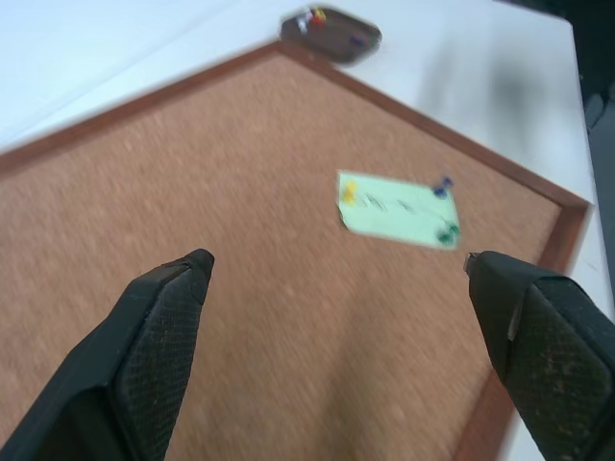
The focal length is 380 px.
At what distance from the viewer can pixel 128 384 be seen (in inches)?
2.37

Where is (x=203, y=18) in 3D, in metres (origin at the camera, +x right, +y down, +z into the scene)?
(-0.105, -0.218, 0.378)

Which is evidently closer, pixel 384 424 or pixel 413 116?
pixel 384 424

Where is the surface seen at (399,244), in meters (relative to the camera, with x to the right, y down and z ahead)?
(0.053, 0.006, 0.217)

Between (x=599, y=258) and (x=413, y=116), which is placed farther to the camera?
(x=413, y=116)

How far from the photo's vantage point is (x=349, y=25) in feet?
1.31

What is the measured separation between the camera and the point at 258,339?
16.9 cm

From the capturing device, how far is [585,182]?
301mm

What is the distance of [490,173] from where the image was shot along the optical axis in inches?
10.81

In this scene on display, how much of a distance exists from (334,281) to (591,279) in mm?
169

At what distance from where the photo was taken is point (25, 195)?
0.20 m

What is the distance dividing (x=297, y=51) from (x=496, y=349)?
32.5 centimetres

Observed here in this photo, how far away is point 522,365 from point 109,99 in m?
0.29

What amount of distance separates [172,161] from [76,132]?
64mm

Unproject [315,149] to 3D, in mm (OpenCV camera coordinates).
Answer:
(6, -58, 260)

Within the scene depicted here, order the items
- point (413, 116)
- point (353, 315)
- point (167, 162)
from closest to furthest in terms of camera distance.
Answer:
point (353, 315) < point (167, 162) < point (413, 116)

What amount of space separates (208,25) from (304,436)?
0.37 meters

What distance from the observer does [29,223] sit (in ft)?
0.61

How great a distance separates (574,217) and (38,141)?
0.35m

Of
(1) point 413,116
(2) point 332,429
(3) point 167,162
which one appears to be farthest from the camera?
(1) point 413,116

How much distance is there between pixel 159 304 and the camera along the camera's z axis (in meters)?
0.07

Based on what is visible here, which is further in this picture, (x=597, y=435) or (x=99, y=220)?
(x=99, y=220)

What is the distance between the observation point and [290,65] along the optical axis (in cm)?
33.0
